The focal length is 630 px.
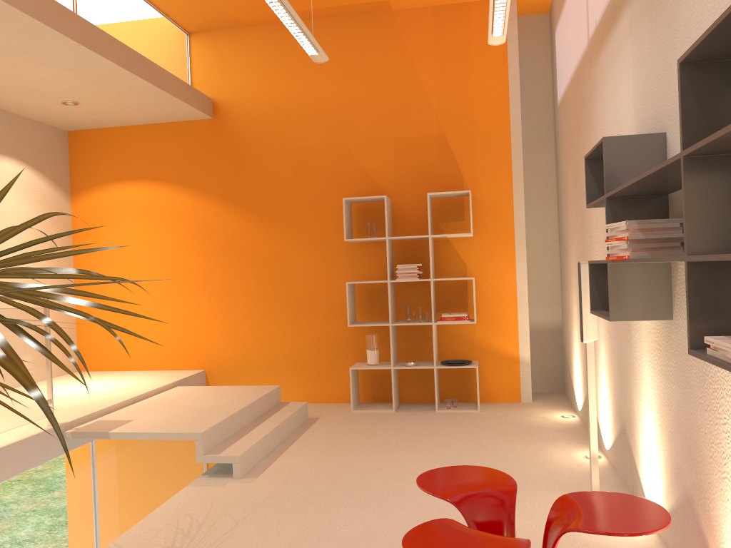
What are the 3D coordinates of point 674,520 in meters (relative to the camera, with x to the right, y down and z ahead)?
(1.34, 1.07, 2.76)

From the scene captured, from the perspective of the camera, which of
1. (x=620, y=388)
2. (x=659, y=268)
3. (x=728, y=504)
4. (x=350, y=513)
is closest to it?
(x=728, y=504)

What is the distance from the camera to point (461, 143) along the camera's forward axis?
6.09 metres

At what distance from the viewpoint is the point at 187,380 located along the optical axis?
6.17 meters

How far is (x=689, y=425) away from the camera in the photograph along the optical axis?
251cm

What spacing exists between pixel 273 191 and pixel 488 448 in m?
3.34

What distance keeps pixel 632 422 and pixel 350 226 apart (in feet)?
11.0

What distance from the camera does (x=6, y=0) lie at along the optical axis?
368 centimetres

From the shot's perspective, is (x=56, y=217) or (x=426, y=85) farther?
(x=56, y=217)

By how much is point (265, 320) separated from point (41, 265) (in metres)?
2.29

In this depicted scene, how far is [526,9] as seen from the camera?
6.31m

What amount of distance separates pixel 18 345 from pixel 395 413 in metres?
3.16

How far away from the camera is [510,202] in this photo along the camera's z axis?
19.7 feet

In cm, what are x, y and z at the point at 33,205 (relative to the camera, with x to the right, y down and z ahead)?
(-328, -68, 625)

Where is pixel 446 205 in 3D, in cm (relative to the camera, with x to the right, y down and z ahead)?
(78, -67, 612)

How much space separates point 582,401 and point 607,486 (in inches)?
60.5

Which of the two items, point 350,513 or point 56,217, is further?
point 56,217

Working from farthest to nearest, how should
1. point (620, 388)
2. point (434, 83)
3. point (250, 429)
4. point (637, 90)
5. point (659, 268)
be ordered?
point (434, 83) > point (250, 429) > point (620, 388) > point (637, 90) > point (659, 268)

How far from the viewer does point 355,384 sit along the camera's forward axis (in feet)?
19.9

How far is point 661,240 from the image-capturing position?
2351 millimetres

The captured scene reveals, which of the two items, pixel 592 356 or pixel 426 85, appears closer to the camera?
pixel 592 356

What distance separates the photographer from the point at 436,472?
8.77 ft

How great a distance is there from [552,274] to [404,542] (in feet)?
15.9
